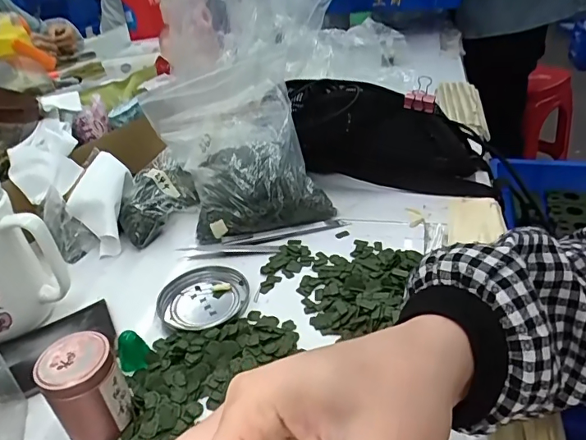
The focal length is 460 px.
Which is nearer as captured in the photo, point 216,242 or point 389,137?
point 216,242

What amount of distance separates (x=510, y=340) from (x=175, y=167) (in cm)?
40.7

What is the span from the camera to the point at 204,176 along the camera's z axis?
49.7cm

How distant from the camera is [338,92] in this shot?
1.783 ft

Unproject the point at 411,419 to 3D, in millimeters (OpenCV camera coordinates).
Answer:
(40, 67, 155)

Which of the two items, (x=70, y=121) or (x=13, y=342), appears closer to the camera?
(x=13, y=342)

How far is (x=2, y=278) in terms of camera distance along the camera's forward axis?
369mm

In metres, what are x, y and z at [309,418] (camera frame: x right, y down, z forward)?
(0.006, 0.068, 0.159)

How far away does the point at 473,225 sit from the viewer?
483mm

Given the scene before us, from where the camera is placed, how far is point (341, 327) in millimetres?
368

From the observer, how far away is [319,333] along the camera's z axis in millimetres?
372

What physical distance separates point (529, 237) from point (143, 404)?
26.5cm

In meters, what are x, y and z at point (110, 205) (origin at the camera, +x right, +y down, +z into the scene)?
(-0.190, -0.015, 0.482)

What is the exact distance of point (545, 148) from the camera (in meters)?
2.045

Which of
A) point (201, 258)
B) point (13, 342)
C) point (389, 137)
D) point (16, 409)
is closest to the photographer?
point (16, 409)

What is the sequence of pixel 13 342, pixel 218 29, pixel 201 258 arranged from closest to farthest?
pixel 13 342
pixel 201 258
pixel 218 29

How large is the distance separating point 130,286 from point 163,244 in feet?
0.202

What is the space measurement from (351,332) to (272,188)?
0.592ft

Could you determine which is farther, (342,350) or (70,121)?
(70,121)

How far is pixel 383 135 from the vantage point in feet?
1.739

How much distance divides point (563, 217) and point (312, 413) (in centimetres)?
78.4

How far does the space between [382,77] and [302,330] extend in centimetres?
57.2

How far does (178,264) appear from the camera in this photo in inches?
18.61
